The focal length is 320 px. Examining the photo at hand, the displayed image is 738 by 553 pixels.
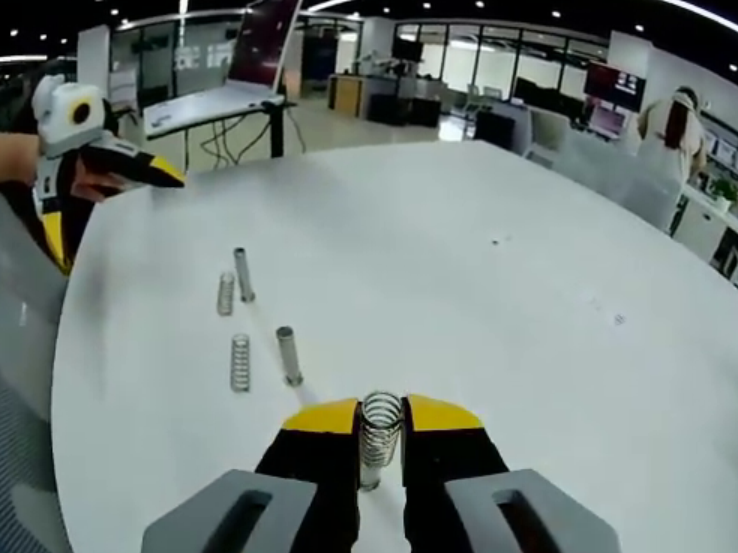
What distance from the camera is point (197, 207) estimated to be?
46.6 cm

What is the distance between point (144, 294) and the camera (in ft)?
0.97

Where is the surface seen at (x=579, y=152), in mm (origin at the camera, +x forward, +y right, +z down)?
(842, 712, -412)

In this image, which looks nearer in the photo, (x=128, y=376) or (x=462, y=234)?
(x=128, y=376)

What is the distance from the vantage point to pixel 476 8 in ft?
13.16

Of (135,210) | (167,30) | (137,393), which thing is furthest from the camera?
(167,30)

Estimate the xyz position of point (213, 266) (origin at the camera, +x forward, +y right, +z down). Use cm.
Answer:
(34.9, -18.6, -1.1)

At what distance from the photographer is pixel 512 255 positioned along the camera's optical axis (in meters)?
0.42

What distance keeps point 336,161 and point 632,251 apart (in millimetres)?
685

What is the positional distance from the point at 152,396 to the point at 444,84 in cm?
612.6

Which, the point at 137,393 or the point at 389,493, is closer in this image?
the point at 389,493

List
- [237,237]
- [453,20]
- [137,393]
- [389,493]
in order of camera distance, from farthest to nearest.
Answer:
1. [453,20]
2. [237,237]
3. [137,393]
4. [389,493]

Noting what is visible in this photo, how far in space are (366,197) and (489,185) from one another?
1.012 ft

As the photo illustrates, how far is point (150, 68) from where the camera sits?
3565mm

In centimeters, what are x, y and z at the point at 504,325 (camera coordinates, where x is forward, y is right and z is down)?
(30.8, 14.1, 5.3)

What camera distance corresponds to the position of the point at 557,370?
260 mm

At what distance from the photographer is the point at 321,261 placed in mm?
373

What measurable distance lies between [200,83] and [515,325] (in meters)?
5.86

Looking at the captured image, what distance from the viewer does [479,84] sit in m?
4.87

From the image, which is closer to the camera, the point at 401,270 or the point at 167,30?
the point at 401,270

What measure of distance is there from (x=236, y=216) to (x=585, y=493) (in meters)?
0.54

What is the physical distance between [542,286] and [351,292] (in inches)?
9.56

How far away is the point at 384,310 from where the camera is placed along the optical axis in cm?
31.5
